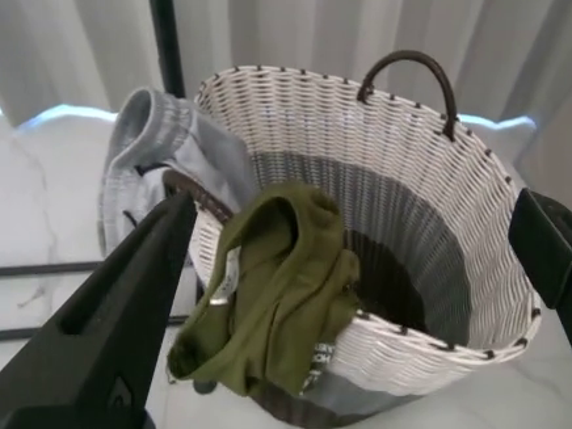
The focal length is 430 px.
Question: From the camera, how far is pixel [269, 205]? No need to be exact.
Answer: 306 mm

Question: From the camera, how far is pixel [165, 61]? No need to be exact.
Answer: 518 mm

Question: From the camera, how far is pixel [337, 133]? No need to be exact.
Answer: 656 mm

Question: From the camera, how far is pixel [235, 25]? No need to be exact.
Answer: 1067 mm

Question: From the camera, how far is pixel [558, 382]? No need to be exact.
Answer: 774 mm

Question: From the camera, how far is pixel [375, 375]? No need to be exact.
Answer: 402 mm

